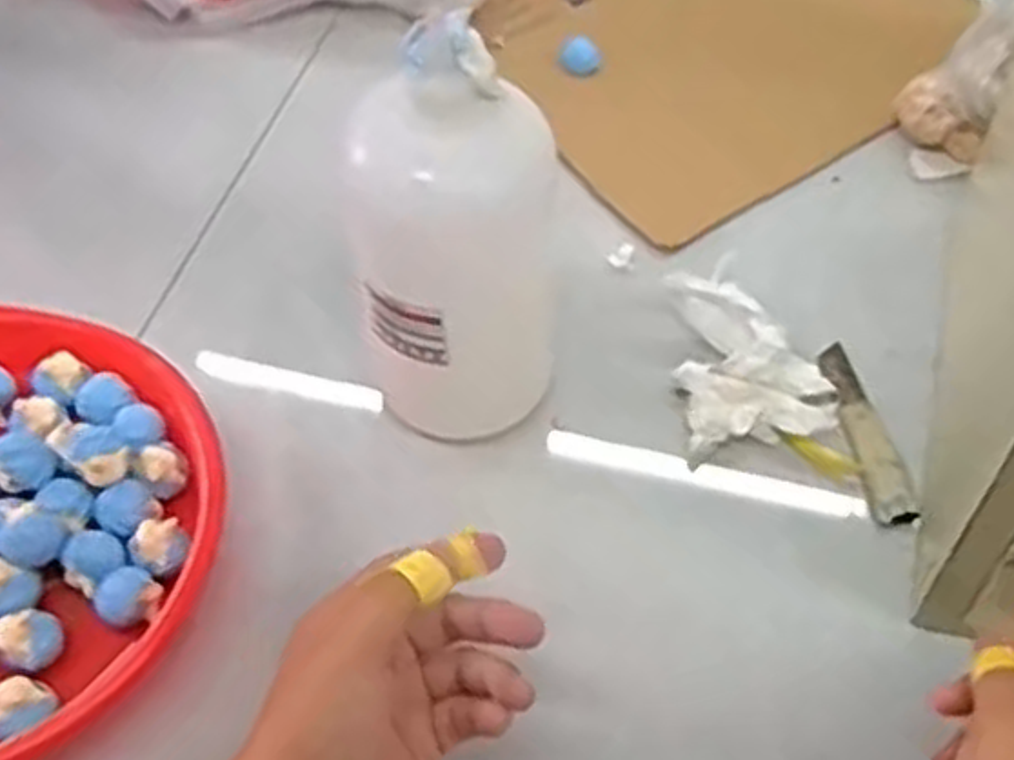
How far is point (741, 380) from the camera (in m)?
0.61
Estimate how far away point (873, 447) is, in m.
0.62
